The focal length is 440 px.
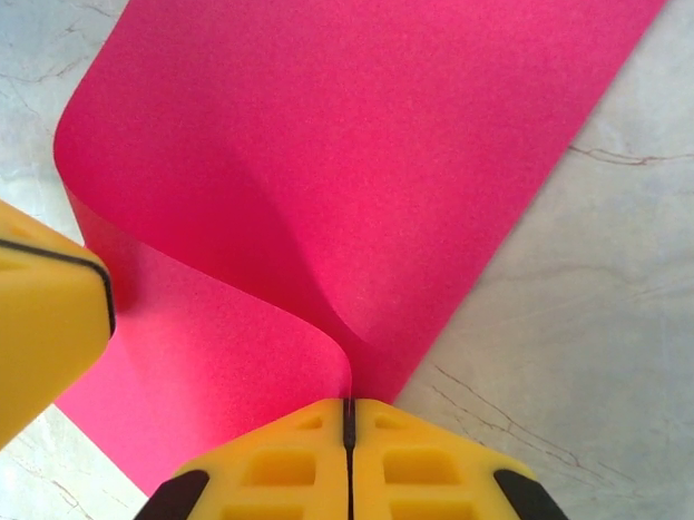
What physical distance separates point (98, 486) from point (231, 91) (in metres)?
0.13

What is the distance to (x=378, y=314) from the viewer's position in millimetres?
91

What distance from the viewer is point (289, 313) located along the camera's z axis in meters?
0.10

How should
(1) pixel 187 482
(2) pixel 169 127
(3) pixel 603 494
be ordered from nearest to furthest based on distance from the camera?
(1) pixel 187 482 < (3) pixel 603 494 < (2) pixel 169 127

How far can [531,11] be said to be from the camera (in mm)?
71

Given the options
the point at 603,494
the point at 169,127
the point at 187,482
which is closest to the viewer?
the point at 187,482

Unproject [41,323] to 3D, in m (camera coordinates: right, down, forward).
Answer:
(-0.043, 0.009, 0.061)

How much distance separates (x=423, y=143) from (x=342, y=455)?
0.06 meters

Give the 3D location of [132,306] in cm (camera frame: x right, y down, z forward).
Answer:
(-6.0, 1.3, 12.0)

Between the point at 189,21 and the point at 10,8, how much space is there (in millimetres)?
68

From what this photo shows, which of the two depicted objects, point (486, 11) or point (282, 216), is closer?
point (486, 11)

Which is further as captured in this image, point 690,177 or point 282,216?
point 282,216

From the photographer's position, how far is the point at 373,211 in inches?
3.44

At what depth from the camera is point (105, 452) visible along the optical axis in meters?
0.14

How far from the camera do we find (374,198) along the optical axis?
0.09m

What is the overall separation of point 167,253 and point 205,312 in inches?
0.73

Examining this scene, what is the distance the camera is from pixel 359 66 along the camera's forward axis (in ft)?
0.28

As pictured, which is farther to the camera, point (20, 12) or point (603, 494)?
point (20, 12)

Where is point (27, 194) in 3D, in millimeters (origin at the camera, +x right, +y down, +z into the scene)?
(-99, -20, 133)

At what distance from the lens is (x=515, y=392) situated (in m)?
0.08

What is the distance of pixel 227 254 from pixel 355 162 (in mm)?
39

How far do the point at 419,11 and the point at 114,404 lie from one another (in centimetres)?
13.4

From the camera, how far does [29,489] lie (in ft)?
0.53
